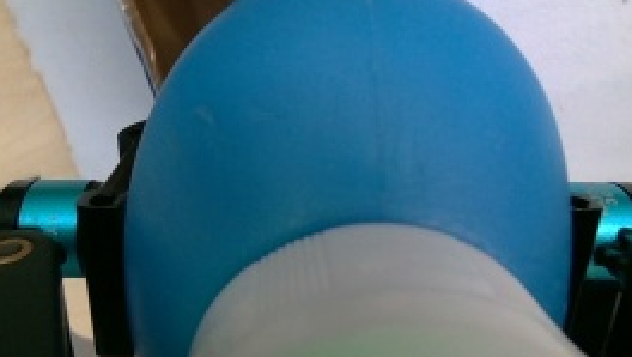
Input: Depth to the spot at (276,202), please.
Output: ~7.6 centimeters
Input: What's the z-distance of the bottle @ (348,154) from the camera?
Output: ~7.7 centimeters
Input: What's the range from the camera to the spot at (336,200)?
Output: ~7.5 centimeters
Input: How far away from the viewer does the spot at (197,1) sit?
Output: ~33.7 centimeters
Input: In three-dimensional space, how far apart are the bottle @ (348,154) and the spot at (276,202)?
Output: ~1.3 centimeters
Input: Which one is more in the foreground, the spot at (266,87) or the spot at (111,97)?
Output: the spot at (266,87)
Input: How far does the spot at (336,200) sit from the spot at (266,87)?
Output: ~2.0 centimeters
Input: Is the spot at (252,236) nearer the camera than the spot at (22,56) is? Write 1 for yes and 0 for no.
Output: 1
